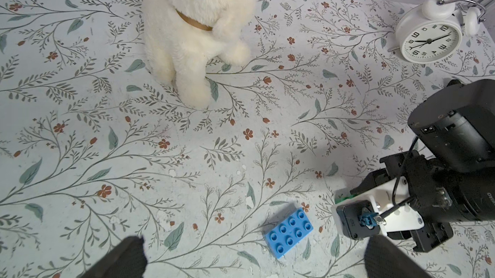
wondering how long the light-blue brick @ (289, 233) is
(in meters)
0.063 m
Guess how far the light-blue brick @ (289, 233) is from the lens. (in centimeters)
31.5 cm
